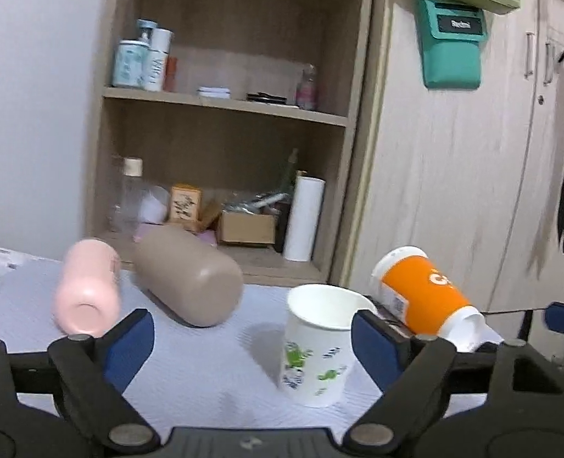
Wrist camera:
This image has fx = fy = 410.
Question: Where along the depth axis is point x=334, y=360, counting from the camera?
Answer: 278mm

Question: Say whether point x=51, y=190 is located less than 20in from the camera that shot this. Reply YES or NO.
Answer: NO

